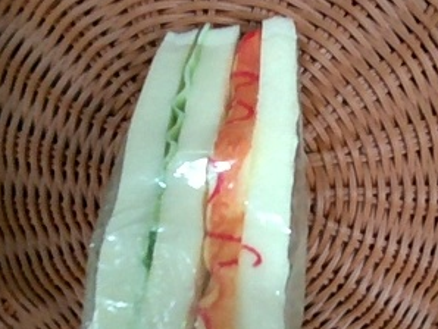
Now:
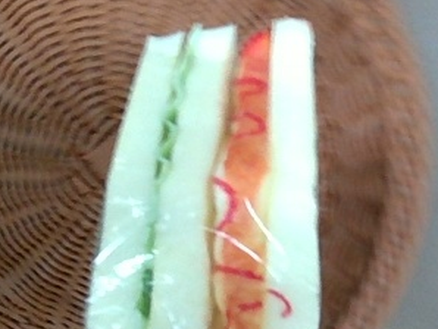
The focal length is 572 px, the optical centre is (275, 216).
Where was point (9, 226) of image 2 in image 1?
[49, 249]
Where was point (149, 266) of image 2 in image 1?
moved
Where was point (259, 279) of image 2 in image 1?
moved
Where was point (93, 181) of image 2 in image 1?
hidden
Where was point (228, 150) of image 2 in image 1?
moved
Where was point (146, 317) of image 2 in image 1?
moved
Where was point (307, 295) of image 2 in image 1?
moved
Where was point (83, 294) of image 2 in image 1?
out of view
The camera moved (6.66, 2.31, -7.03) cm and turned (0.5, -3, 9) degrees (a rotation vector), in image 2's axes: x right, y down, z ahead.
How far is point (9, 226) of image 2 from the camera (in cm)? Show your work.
Match in image 1: (49, 249)
Lens distortion: small
With the camera's turn undone = (49, 249) rotated by (-0.5, 3, -9) degrees = (91, 285)
Shift in x = 91 - 9 = 82 px
Pixels from centre = 91 - 275 = -184 px
Depth = (focal length * move right - pixels from centre * move ahead) / shift = (572 * 6.66 - (-184) * (-7.03)) / 82 = (3809.52 - 1293.52) / 82 = 2516 / 82 = 30.7 cm
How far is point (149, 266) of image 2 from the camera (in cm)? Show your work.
Match in image 1: it moved, so can't triangulate
Estimated depth: about 11.5 cm
